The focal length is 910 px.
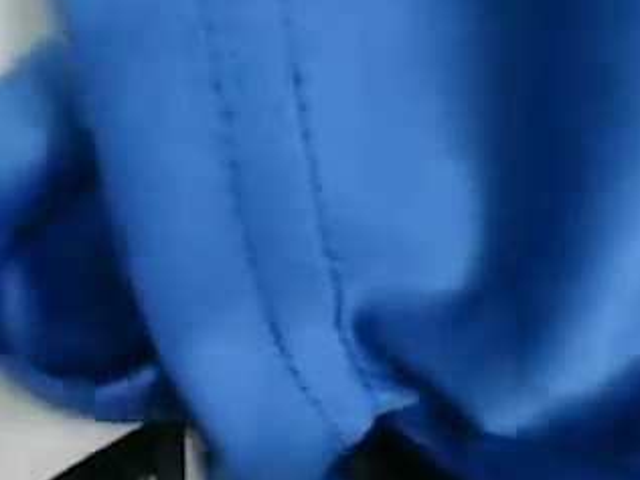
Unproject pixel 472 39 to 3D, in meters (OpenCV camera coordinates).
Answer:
(0.019, -0.026, 0.124)

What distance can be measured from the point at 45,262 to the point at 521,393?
0.233ft

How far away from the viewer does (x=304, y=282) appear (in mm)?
125

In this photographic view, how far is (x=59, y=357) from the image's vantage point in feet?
0.41

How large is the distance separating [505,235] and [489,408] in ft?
0.08

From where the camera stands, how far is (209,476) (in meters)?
0.14

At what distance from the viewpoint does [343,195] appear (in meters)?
0.12

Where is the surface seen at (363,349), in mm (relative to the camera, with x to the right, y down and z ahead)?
(6, 16, 135)

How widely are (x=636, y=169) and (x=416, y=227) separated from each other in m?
0.03

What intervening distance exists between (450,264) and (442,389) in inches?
0.75

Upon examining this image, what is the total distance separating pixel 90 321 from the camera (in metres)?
0.12

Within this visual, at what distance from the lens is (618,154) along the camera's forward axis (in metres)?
0.13

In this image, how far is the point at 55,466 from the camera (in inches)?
5.23

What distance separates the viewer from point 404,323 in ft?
0.44

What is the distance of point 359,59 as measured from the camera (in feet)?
0.40

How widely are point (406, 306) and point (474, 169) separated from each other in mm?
22

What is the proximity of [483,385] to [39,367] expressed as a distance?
0.06 meters

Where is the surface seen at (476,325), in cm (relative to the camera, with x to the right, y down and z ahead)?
(2.3, 1.2, 13.6)
